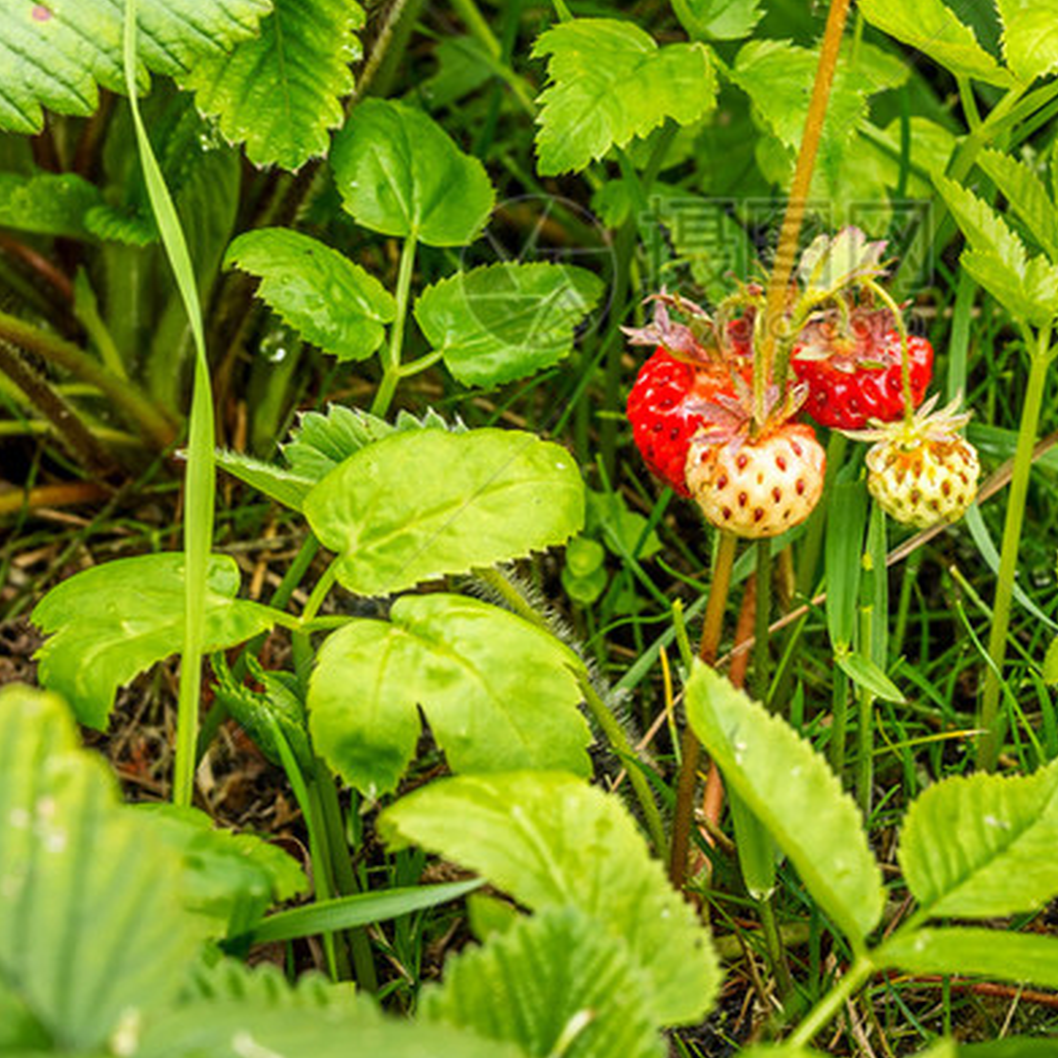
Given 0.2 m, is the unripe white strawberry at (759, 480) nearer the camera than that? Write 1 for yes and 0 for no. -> 0
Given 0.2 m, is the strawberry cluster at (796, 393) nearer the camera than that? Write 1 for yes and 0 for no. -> 0
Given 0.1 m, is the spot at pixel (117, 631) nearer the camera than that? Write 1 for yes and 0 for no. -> 0
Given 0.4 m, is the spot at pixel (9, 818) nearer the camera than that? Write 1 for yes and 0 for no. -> 1
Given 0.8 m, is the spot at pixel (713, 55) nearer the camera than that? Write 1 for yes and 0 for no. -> 1
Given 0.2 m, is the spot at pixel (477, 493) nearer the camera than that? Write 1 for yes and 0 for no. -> 0
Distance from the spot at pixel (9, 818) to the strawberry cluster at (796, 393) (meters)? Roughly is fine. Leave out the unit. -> 0.12
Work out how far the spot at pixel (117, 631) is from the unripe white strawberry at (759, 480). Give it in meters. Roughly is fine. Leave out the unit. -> 0.07
